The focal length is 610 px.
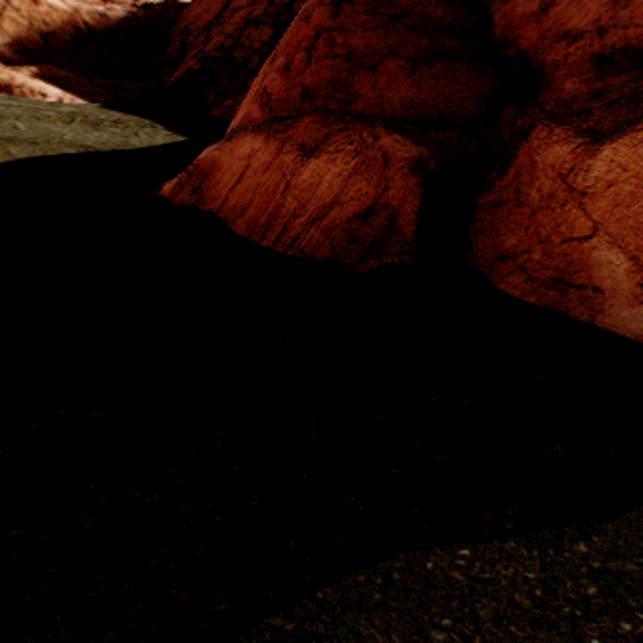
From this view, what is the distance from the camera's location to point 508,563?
4400mm

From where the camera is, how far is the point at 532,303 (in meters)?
7.93

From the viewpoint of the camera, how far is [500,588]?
13.9 ft

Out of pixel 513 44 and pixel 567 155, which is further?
pixel 513 44

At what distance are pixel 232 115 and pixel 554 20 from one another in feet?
62.6

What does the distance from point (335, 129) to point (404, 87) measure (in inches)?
70.4

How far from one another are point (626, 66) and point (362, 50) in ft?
15.5

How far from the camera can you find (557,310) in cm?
760

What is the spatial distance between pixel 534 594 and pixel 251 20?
1173 inches

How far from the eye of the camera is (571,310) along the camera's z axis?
7.44m

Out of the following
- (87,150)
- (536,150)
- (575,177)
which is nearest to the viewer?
(575,177)

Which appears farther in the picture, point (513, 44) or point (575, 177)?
point (513, 44)

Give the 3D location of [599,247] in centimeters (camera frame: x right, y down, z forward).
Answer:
(319, -93, 717)

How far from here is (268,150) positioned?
1124cm

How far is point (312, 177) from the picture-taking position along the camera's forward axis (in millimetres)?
10538

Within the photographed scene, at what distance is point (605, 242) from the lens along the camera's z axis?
23.3 feet

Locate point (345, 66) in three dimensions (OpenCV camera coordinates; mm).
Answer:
(478, -5084, 11329)

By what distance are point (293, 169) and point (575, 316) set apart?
5.53m

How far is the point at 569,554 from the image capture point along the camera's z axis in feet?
14.4

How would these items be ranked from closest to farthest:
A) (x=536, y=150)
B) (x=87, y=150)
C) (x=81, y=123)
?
(x=536, y=150) → (x=87, y=150) → (x=81, y=123)

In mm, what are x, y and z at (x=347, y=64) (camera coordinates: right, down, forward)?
(515, -5117, 11316)

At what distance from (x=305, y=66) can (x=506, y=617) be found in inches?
412
